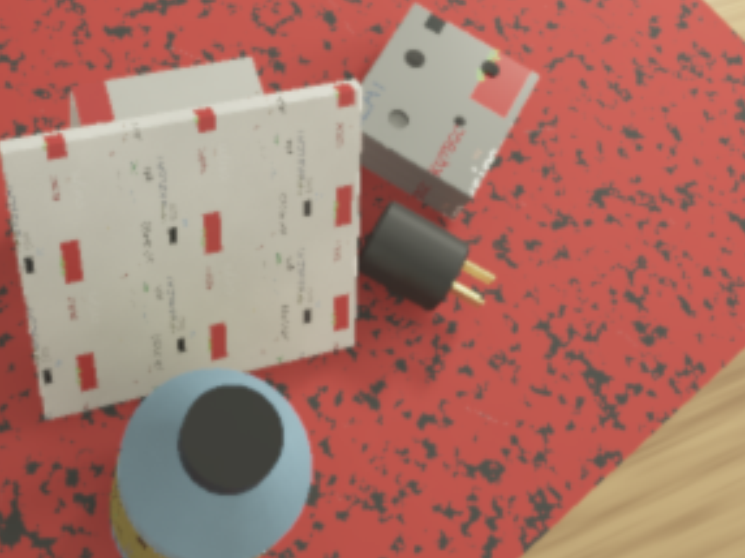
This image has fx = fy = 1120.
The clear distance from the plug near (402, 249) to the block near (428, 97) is 1.9 cm.
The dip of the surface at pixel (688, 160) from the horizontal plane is 0 degrees.
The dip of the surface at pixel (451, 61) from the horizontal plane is 0 degrees.
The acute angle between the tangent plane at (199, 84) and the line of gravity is 90 degrees.
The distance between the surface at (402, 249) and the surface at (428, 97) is 8.0 cm.
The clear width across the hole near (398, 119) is 1.0 cm.
